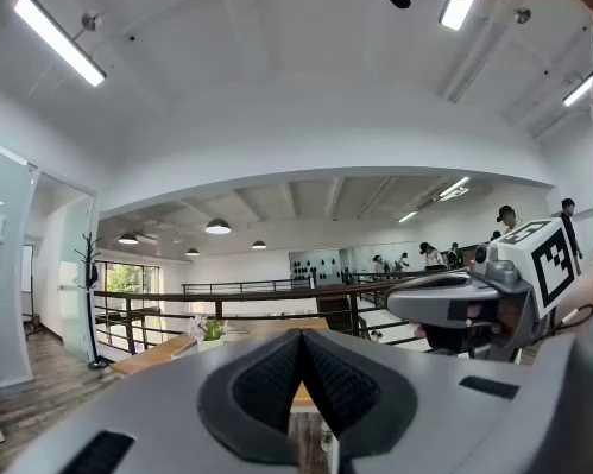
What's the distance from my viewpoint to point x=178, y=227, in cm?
Approximately 631.7 cm.

